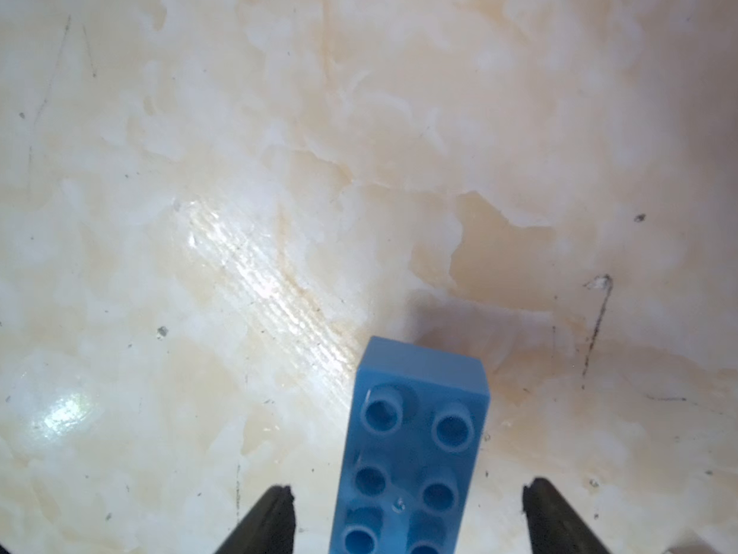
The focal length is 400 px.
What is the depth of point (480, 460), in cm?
13.6
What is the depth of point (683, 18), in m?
0.108
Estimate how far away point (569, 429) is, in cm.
13.2
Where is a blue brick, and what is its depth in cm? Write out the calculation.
Pixel: (420, 395)
Edge pixels: (341, 472), (465, 500)
Size in the image = √((465 − 341)² + (500 − 472)²) = 127 px
Physical size ≈ 3.0 cm
Depth = focal length × physical size ÷ size in the image = 400 × 3.0 ÷ 127 = 9.4 cm
